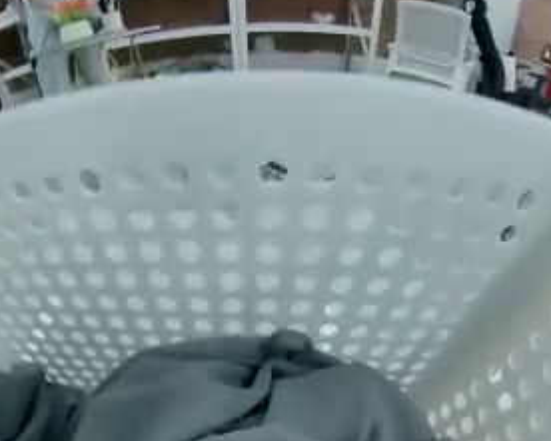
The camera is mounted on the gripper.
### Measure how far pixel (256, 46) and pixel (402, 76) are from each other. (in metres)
1.40 m.

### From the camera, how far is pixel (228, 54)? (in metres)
2.74 m.

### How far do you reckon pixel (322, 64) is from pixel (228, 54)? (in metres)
0.87 m.

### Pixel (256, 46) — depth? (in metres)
2.81 m.

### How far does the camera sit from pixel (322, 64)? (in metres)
2.93 m.

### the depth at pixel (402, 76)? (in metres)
2.05 m.

